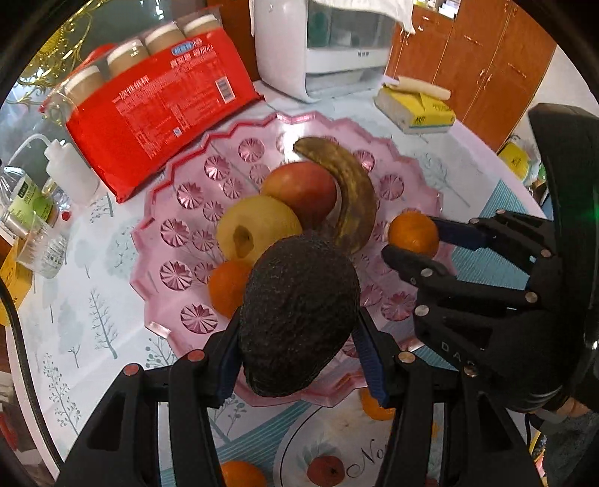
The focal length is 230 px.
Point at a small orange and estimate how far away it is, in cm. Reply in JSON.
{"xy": [227, 287], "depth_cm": 15.1}
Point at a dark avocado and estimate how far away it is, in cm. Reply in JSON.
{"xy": [298, 315], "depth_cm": 8.7}
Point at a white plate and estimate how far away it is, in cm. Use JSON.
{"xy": [337, 450], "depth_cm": 15.0}
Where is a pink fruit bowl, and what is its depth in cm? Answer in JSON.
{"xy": [180, 229], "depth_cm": 19.3}
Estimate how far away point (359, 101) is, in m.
0.365
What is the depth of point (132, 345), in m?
0.180
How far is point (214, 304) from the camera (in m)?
0.154
